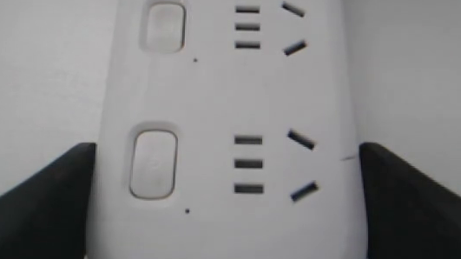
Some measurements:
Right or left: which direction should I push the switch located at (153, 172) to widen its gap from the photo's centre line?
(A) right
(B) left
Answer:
B
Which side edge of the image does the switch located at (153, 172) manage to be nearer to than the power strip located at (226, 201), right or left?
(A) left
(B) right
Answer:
A
